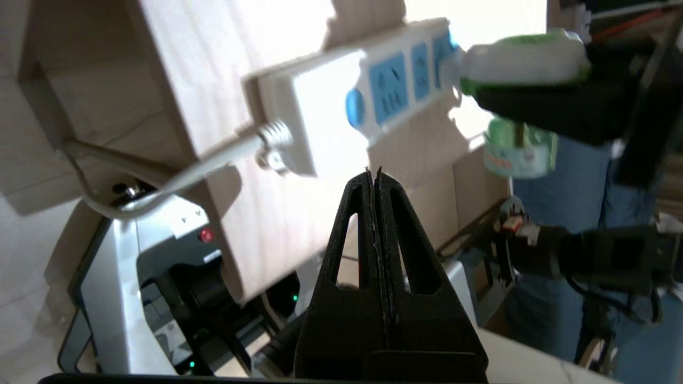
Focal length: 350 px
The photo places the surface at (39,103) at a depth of 68.8 centimeters.
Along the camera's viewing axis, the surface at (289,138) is 18.3 centimeters out.
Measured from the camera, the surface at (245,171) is 17.6 centimeters away.
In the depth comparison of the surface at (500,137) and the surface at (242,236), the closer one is the surface at (242,236).
